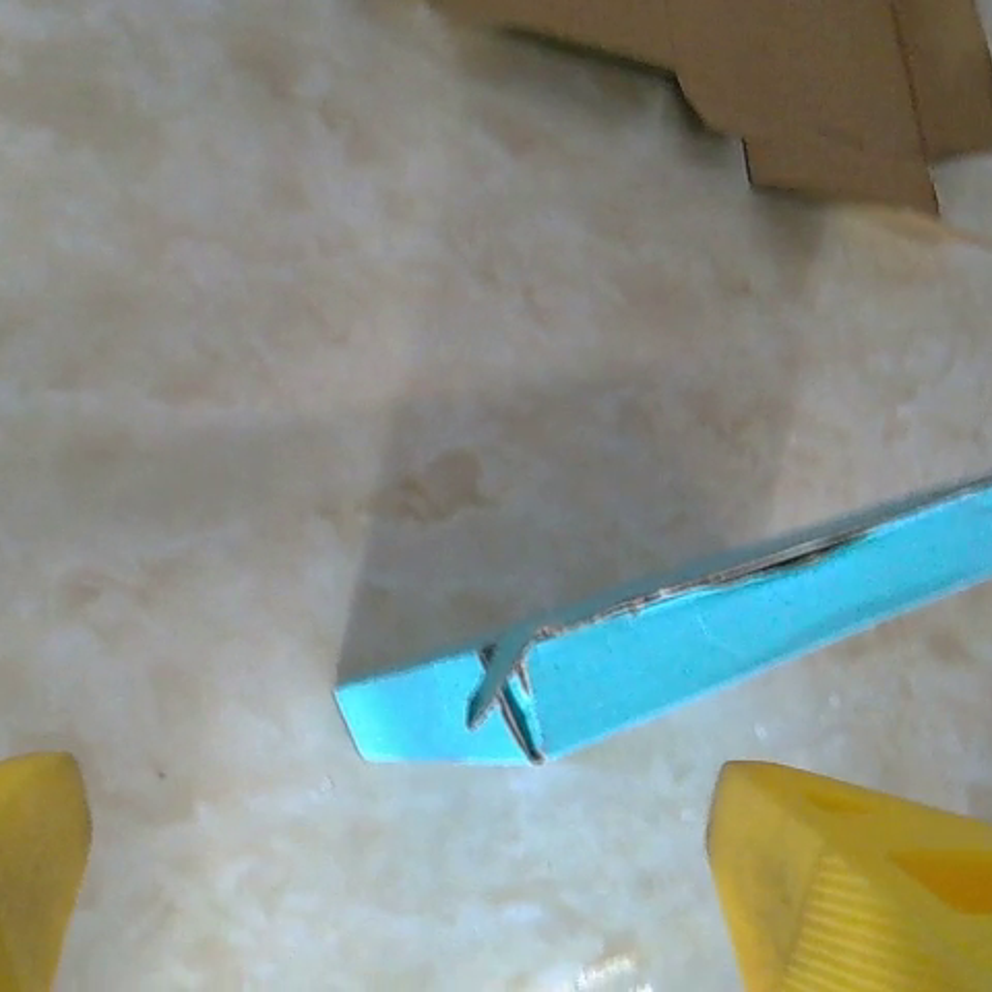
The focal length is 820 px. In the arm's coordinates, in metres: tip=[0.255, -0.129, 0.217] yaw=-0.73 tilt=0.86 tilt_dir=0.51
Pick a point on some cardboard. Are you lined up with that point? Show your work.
Cardboard: at (573, 676)
Spot straight below the gripper: (184, 792)
Error right in the image ≈ 0.069 m
Error up in the image ≈ 0.026 m
Image right, in the arm's axes = (cos(yaw), sin(yaw)) = (cos(-0.73), sin(-0.73)) = (0.745, -0.667)
Image up, in the arm's axes = (-sin(yaw), cos(yaw)) = (0.667, 0.745)
Move = error right * image right + error up * image up = 0.069 * (0.745, -0.667) + 0.026 * (0.667, 0.745) = (0.069, -0.027) m
New position = tip + move = (0.255, -0.129) + (0.069, -0.027) = (0.324, -0.156) m
Length of the move = sqrt(0.069^2 + (-0.027)^2) = 0.074 m
Lined up (within 0.02 m)? 0.074 >= 0.02, so no
